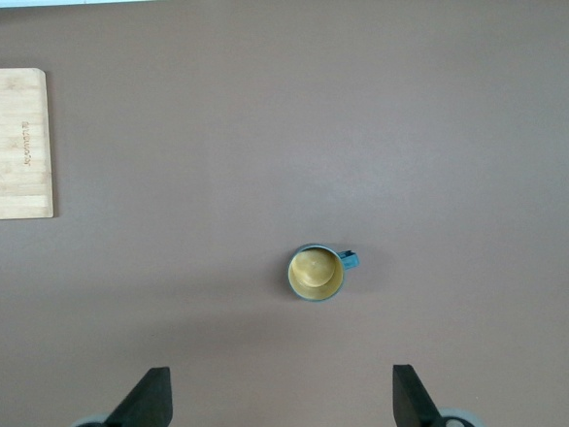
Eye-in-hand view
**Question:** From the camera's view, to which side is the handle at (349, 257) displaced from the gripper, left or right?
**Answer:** right

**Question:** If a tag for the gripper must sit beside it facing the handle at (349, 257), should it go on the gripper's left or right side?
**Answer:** right

